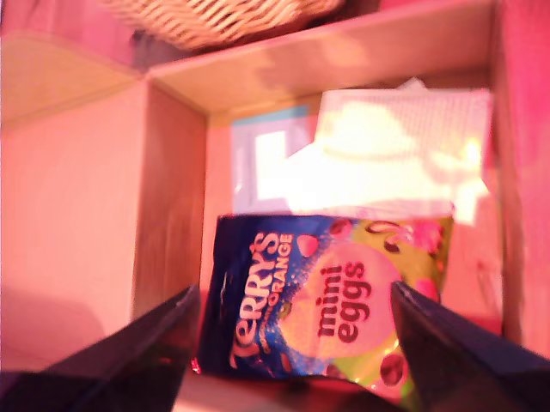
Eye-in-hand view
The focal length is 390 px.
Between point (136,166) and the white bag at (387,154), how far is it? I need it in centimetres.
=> 15.4 cm
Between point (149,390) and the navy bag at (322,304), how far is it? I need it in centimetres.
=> 13.1 cm
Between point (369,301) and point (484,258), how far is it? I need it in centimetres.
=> 6.7 cm
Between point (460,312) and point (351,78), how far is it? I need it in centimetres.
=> 14.9 cm
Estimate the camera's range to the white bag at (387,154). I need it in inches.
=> 9.3 in
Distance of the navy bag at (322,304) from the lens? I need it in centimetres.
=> 21.4 cm
